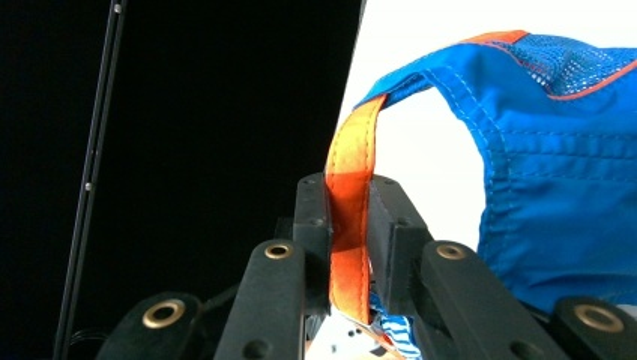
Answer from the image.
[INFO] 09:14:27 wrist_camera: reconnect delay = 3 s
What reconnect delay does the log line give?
The log line gives a reconnect delay of 3 s.
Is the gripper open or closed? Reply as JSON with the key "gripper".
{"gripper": "closed"}
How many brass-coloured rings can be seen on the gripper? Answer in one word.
Four
the depth at the surface at (160, 81) in cm? Digits only.
104.2
Could you estimate how far the spot at pixel (349, 225) is from the camera in cm? Digits only.
11.7
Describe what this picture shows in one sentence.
A black gripper is holding the orange strap of a blue fabric item with mesh and orange trim, with a white surface behind it and a dark area to the left.
